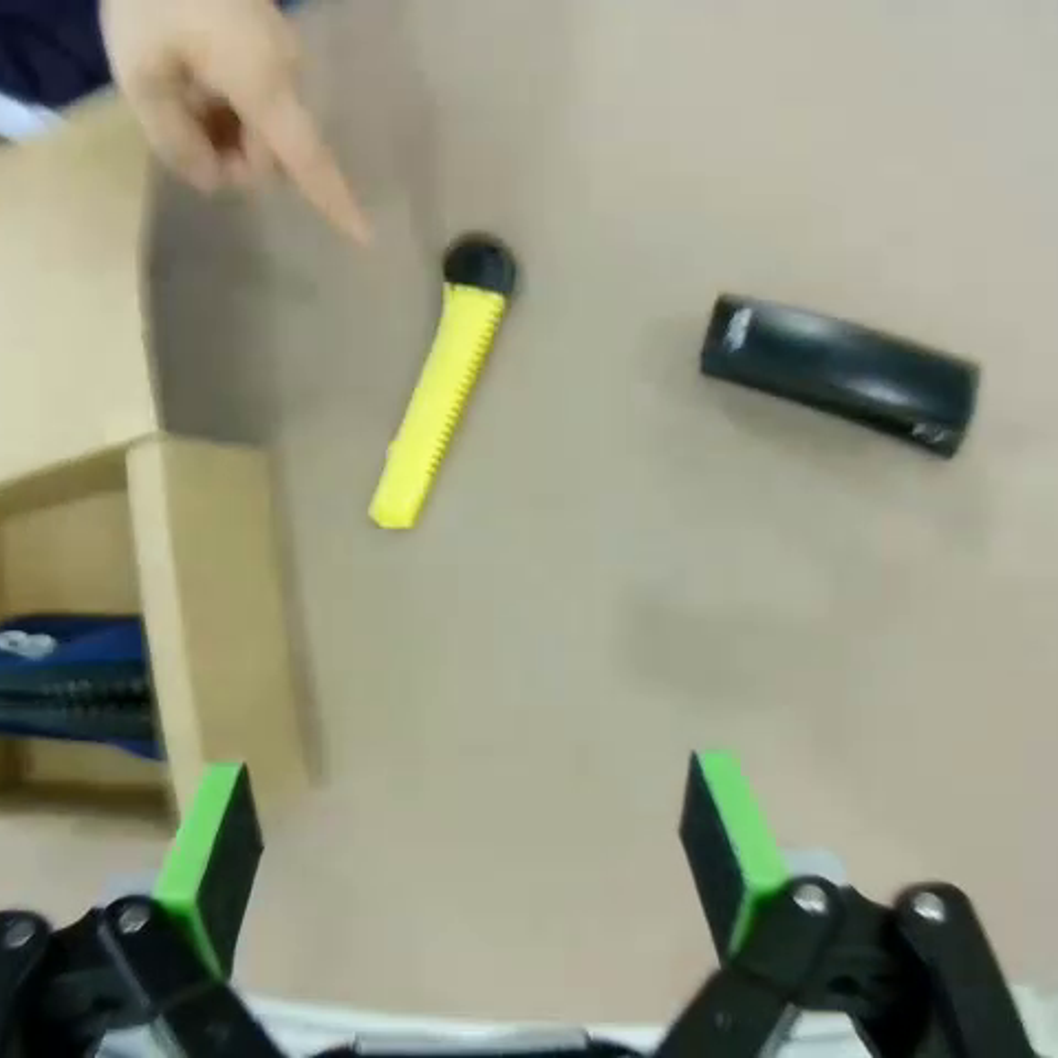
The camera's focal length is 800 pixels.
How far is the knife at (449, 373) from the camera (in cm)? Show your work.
True span ≈ 14.4 cm
Opposite edges: (403, 530), (491, 236)
Span in pixels = √((491 - 403)² + (530 - 236)²) = 307 px
Distance from the camera = focal length · true span / span in pixels = 800 · 14.4 / 307 = 37.5 cm
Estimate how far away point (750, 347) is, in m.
0.29
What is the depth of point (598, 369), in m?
0.35
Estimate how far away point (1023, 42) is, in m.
0.27
